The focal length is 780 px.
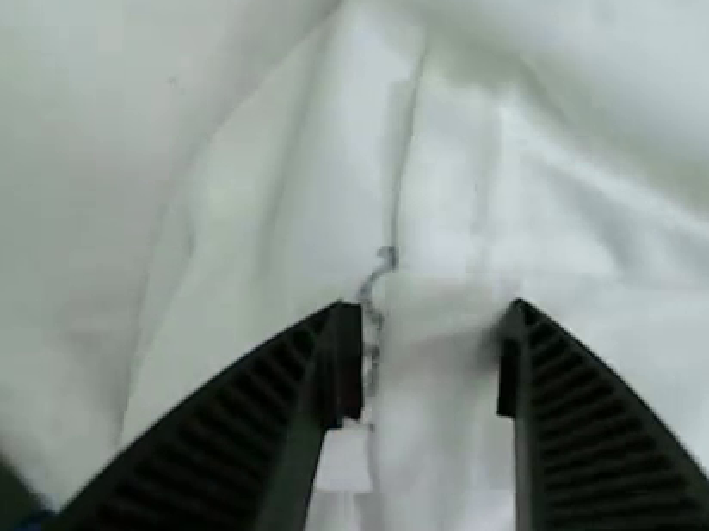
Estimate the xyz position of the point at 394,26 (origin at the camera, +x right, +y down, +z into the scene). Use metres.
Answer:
(0.008, -0.046, 0.146)

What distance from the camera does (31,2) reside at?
0.159 m

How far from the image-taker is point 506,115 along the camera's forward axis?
0.147m

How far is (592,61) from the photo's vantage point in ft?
0.465

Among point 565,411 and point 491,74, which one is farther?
point 491,74

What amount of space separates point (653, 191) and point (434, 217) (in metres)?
0.044

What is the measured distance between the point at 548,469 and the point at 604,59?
0.273 ft

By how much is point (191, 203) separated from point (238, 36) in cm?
3.6

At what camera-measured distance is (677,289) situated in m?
0.158

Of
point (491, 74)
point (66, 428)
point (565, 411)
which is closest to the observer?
point (565, 411)

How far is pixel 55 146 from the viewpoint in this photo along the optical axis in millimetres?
169

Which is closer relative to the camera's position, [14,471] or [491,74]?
[491,74]

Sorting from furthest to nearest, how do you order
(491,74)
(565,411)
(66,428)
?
(66,428) → (491,74) → (565,411)

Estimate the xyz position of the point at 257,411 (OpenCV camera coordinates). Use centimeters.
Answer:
(-1.3, 1.9, 10.6)

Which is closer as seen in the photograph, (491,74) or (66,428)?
(491,74)

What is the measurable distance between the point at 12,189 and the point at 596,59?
12.5 centimetres

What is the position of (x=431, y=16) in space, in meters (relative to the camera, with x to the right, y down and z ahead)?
(0.014, -0.047, 0.144)

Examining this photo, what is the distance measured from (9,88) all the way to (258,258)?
64 millimetres

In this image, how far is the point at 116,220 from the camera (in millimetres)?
173

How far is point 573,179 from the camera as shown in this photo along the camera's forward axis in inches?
5.93

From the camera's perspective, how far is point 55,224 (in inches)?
6.87

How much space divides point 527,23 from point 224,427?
0.298 feet

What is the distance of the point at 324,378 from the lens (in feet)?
0.403
